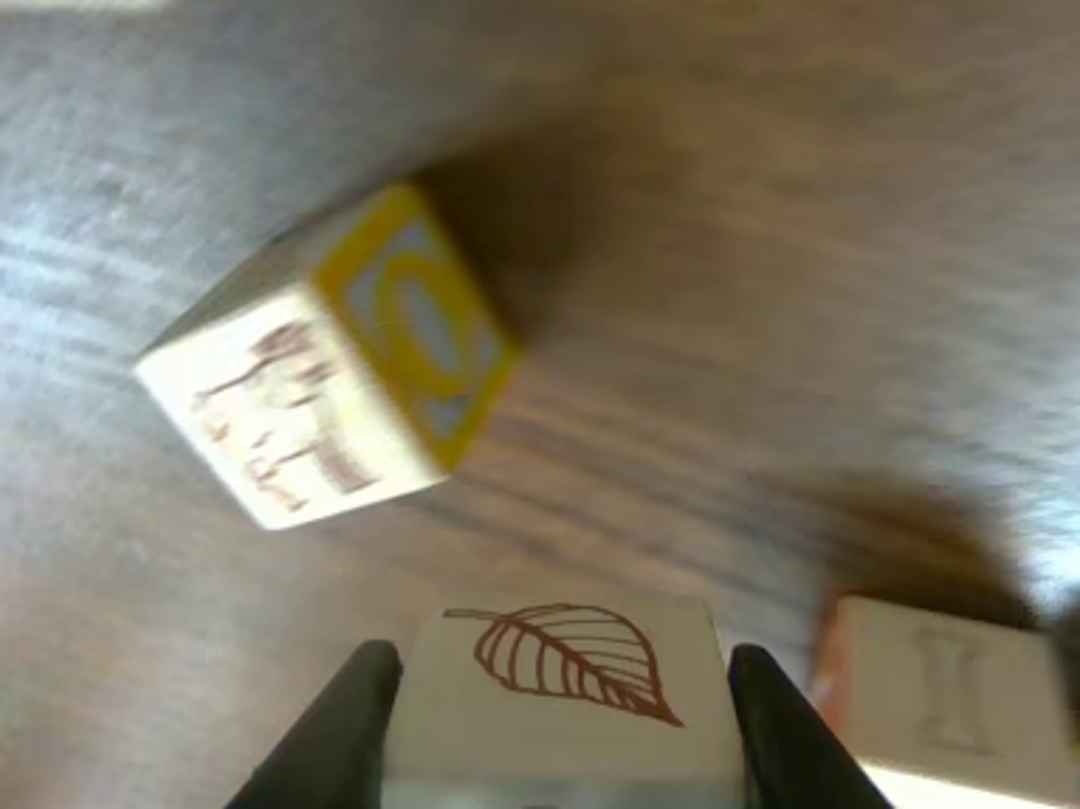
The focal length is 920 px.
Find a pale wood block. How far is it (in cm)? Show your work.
Pixel: (562, 742)
Opposite edges: (390, 731), (737, 731)
Size in the image = 737 − 390 = 347 px
Physical size ≈ 2.9 cm
Depth = focal length × physical size ÷ size in the image = 920 × 2.9 ÷ 347 = 7.7 cm
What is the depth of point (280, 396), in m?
0.11
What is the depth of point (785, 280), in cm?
11.7
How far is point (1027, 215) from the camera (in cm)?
10.5
